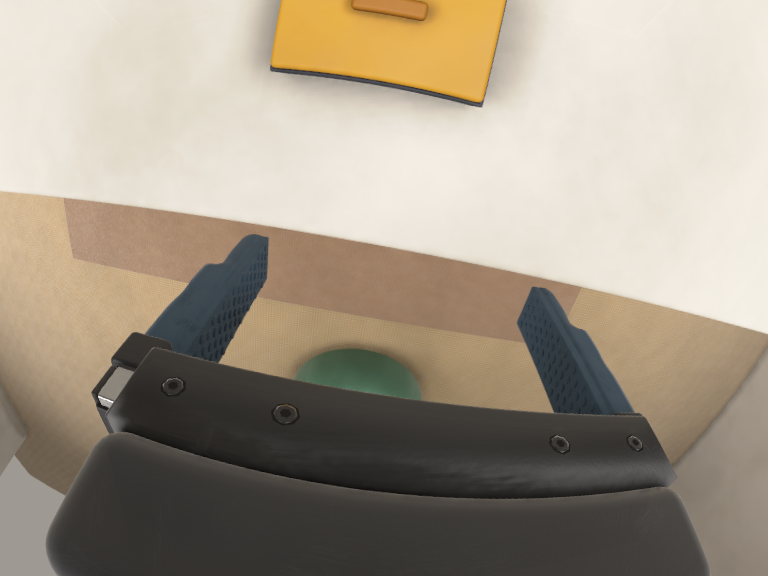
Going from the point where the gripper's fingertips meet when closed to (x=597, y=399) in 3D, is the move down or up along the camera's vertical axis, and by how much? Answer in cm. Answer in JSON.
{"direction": "down", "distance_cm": 3.5}

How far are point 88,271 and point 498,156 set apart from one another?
64.78 inches

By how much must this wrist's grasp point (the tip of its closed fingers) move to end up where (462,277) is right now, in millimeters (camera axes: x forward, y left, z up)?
(1035, -247, 31)

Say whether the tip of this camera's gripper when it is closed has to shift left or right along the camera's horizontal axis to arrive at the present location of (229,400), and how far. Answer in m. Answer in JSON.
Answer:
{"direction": "left", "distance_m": 0.033}

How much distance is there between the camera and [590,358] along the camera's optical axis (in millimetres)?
110

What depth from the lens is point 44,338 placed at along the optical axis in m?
1.450

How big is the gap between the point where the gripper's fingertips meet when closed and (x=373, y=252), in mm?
1008

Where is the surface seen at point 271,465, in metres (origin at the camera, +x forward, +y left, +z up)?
(0.049, 0.016, -0.026)

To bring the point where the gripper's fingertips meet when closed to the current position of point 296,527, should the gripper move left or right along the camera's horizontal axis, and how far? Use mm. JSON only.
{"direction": "left", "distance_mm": 18}

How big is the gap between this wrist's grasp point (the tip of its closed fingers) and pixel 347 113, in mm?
165

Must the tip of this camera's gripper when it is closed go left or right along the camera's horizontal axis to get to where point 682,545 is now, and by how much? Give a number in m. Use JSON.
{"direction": "right", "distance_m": 0.046}

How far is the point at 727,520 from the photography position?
4.059ft

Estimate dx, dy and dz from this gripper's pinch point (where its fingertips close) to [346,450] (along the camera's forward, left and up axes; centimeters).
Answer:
(-9.9, 1.3, -2.8)

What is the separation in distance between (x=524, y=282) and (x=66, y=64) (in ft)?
4.124

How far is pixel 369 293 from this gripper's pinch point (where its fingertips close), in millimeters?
1077

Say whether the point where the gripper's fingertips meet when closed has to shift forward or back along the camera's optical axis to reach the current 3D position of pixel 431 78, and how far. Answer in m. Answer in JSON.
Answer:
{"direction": "forward", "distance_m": 0.045}

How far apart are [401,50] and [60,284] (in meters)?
1.855

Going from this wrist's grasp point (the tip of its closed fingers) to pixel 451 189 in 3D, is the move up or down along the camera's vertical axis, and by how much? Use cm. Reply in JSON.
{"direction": "up", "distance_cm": 7.4}

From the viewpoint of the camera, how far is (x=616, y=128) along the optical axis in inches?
9.65

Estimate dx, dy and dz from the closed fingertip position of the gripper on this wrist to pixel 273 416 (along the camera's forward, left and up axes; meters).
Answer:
(-0.096, 0.025, -0.023)
